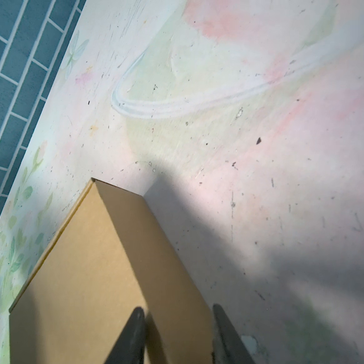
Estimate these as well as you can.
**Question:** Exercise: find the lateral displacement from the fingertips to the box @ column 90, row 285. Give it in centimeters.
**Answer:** 4.8 cm to the left

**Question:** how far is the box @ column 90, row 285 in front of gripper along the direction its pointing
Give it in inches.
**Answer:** roughly 1.1 in

